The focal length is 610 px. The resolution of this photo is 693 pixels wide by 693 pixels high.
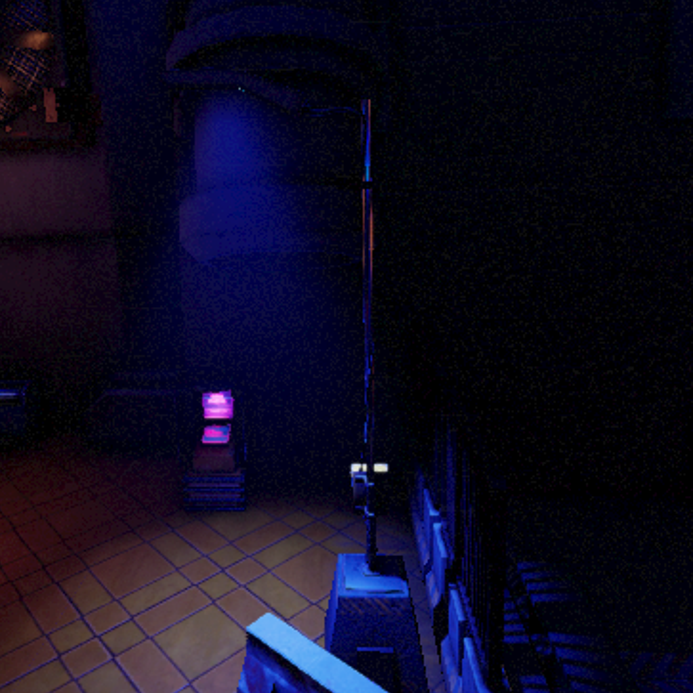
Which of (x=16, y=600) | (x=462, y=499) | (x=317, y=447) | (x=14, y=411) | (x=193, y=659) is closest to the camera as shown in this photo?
(x=462, y=499)

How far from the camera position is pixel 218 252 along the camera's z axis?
7140 mm

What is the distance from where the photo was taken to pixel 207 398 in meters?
9.92

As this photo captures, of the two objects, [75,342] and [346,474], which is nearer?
[346,474]

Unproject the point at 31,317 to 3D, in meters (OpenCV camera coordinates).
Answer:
(-6.85, -0.63, 12.57)

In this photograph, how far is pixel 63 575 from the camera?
8171 millimetres

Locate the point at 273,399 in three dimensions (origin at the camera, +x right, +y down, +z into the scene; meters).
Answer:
(-1.29, 0.88, 10.34)

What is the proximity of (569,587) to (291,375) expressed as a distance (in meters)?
5.00

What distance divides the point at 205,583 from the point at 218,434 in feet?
8.05

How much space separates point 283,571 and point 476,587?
3366 millimetres

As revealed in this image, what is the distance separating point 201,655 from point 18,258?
9.17m

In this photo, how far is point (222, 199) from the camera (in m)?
6.81

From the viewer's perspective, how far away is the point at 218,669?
22.2 feet

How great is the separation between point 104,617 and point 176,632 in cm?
98

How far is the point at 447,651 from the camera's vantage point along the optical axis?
662 cm

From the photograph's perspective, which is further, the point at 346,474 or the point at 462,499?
the point at 346,474

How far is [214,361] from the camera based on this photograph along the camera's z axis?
1019 cm

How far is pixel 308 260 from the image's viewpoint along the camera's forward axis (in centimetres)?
891

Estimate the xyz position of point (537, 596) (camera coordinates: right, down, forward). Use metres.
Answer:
(2.03, 2.70, 7.16)

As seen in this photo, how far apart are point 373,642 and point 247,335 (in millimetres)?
5219

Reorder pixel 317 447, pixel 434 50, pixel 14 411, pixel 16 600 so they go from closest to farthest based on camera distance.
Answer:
pixel 16 600
pixel 434 50
pixel 317 447
pixel 14 411

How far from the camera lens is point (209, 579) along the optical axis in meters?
8.17

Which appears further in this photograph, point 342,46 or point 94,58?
point 94,58
